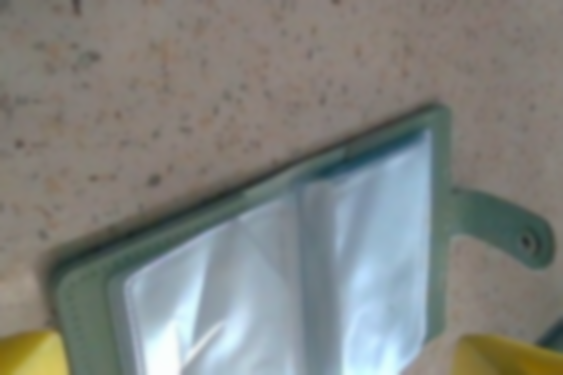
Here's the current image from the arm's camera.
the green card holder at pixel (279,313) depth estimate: 18.7 cm.
